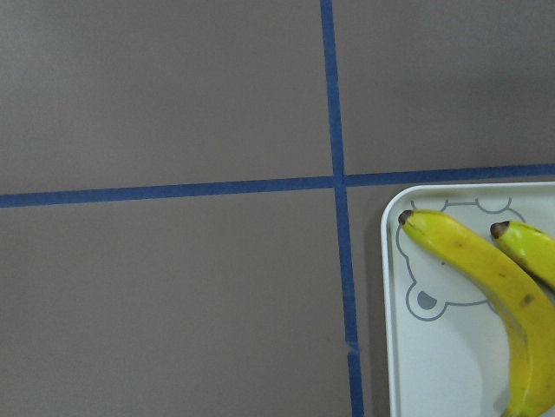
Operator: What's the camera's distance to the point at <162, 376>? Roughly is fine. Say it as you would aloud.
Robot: Three hundred eighteen millimetres.
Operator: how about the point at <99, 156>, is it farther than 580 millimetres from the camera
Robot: No.
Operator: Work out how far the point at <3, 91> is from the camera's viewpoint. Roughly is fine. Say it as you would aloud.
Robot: Three hundred nineteen millimetres.
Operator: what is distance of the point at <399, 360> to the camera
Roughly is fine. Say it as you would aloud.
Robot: Three hundred twenty-five millimetres.
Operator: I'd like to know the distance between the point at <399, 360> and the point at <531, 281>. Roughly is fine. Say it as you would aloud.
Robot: One hundred sixteen millimetres.
